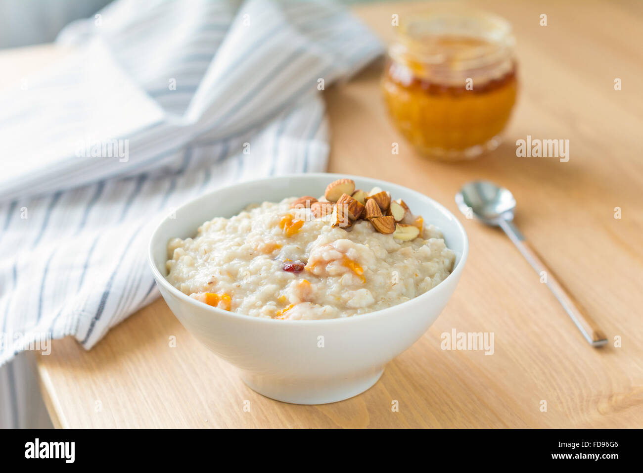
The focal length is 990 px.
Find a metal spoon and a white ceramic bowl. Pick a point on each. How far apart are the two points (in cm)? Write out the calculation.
Metal spoon: pixel (503, 216), depth ≈ 53.5 cm
White ceramic bowl: pixel (303, 341), depth ≈ 39.5 cm
Offset in the image plane ≈ 11.8 cm
Depth offset = 53.5 - 39.5 = 14.0 cm
Total distance = √(offset in the image plane² + depth offset²) = √(11.8² + 14.0²) = 18.3 cm
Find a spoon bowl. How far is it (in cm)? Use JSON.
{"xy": [486, 202], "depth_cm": 54.8}
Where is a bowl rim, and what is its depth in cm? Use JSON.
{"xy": [306, 321], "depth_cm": 39.0}
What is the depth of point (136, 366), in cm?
45.3
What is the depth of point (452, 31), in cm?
60.5
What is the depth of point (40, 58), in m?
0.749
